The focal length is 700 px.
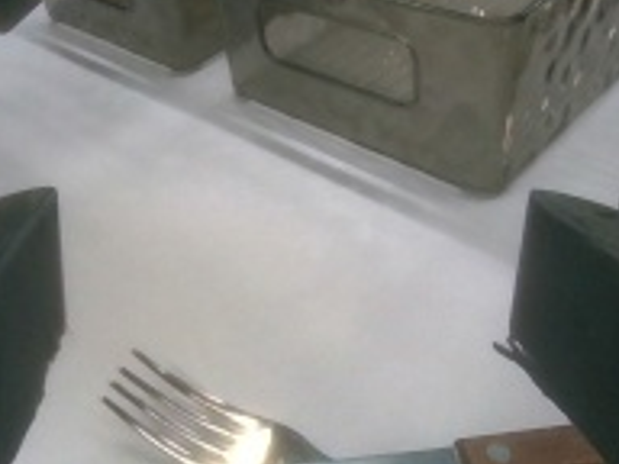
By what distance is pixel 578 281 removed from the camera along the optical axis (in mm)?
93

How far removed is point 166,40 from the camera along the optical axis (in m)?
0.37

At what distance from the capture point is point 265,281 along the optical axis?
26.1 centimetres

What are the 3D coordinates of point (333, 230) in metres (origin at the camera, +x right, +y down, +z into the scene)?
(0.009, -0.001, 0.279)

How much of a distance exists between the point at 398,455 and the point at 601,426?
0.11 m

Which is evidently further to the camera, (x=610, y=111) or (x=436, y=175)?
(x=610, y=111)

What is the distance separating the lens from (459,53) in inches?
9.69

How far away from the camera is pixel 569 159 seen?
29.8 centimetres

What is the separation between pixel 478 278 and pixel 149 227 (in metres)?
0.13

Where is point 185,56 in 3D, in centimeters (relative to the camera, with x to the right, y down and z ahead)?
(-6.9, -9.7, 37.5)

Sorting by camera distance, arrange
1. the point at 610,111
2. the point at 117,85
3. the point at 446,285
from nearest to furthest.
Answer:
the point at 446,285 → the point at 610,111 → the point at 117,85

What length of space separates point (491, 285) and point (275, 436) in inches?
3.66

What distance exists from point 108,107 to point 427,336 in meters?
0.21

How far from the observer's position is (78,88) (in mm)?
379

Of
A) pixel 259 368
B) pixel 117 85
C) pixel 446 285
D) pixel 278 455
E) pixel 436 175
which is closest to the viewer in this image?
pixel 278 455

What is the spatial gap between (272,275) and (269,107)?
0.375ft

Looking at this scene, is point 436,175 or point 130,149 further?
point 130,149

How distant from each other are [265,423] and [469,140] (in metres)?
0.13

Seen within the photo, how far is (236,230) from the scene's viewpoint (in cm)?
28.3

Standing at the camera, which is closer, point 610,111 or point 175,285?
point 175,285

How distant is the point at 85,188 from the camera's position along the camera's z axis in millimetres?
312

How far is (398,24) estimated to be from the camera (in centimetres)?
25.5

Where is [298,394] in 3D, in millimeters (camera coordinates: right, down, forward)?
(-4, 51, 224)
